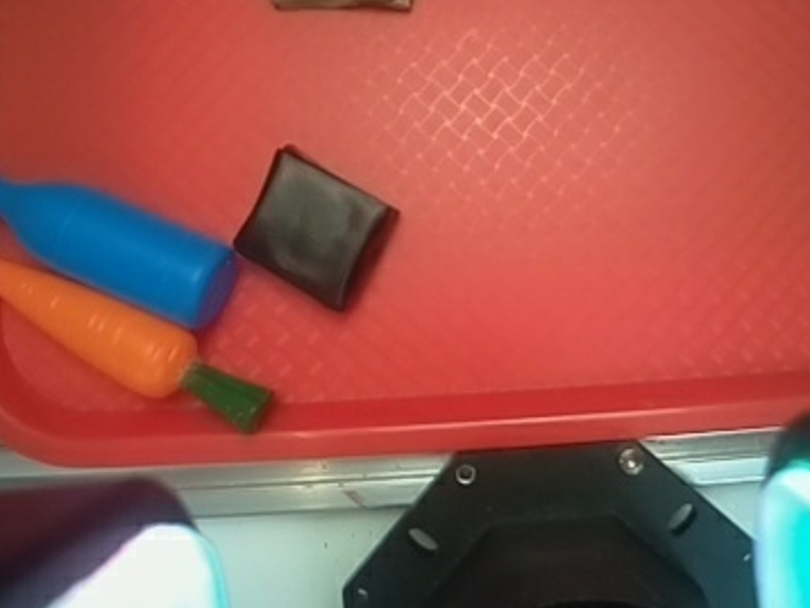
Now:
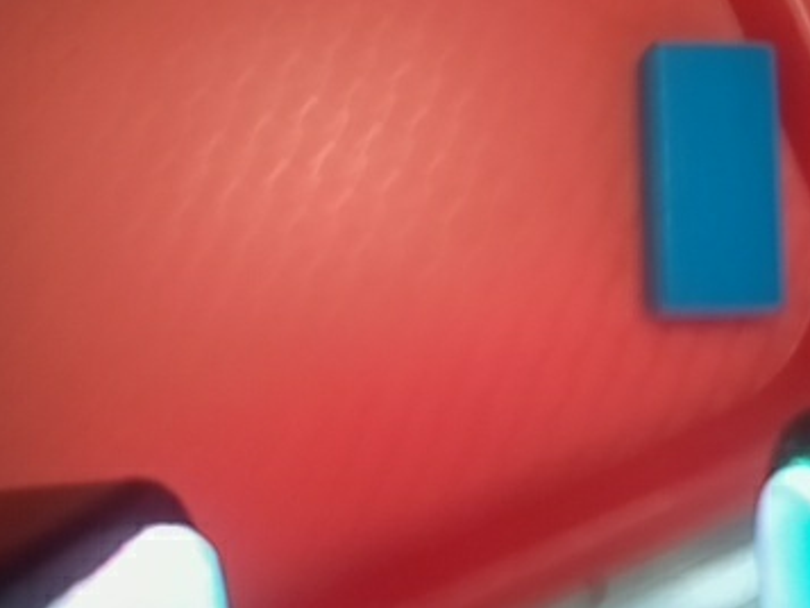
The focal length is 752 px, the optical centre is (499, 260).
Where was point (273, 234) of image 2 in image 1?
[646, 179]
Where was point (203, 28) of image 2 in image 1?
[640, 45]
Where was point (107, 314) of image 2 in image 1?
[539, 193]
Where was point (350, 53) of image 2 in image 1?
[720, 88]
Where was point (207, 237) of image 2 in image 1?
[608, 168]
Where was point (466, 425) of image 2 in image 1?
[721, 326]
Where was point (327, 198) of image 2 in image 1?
[683, 168]
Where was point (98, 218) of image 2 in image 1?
[550, 136]
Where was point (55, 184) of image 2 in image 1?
[530, 108]
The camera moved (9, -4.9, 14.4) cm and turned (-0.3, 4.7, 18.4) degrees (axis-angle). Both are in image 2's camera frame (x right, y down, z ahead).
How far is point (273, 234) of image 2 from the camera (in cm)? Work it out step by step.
Same point in image 1: (646, 179)
Lens distortion: small
With the camera's turn undone = (646, 179) rotated by (0.3, -4.7, -18.4) degrees = (551, 144)
Parallax in x = 551 - 273 = 278 px
Pixels from centre = 551 - 499 = 52 px
Depth = (focal length * move right - pixels from centre * move ahead) / parallax = (752 * 9 - 52 * 14.4) / 278 = (6768 - 748.8) / 278 = 6019.2 / 278 = 21.7 cm
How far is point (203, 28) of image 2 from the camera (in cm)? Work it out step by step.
Same point in image 1: (640, 45)
Lens distortion: small
With the camera's turn undone = (640, 45) rotated by (0.3, -4.7, -18.4) degrees = (503, 19)
Parallax in x = 503 - 203 = 300 px
Pixels from centre = 503 - 499 = 4 px
Depth = (focal length * move right - pixels from centre * move ahead) / parallax = (752 * 9 - 4 * 14.4) / 300 = (6768 - 57.6) / 300 = 6710.4 / 300 = 22.4 cm
